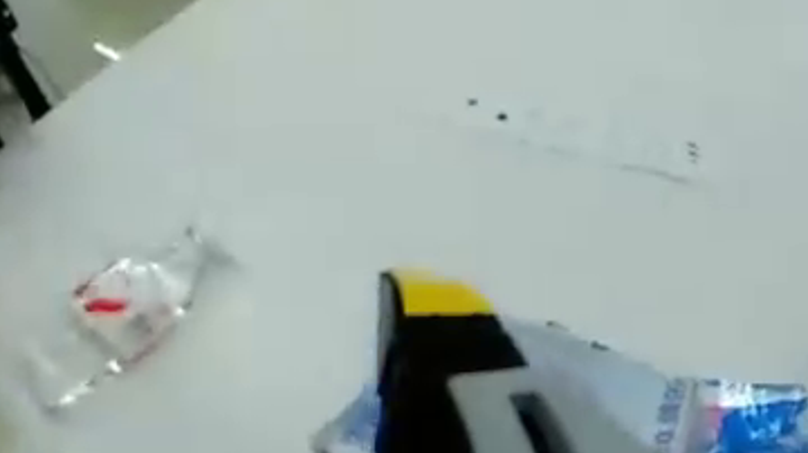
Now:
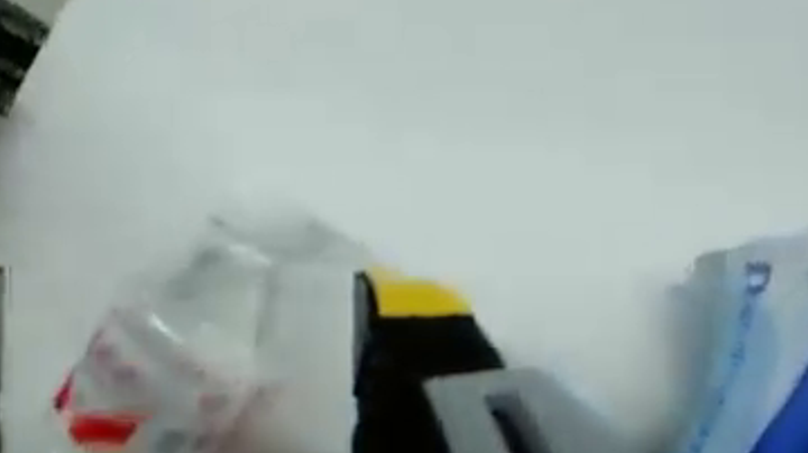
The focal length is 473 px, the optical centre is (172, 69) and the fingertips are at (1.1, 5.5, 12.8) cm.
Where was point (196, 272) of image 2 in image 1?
[165, 253]
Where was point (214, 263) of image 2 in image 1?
[174, 253]
